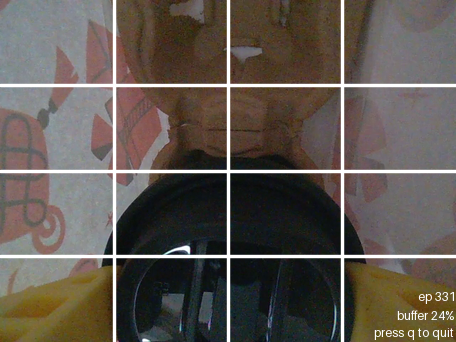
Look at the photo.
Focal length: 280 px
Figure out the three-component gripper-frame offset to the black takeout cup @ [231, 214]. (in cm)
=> left by 0 cm / up by 3 cm / back by 1 cm
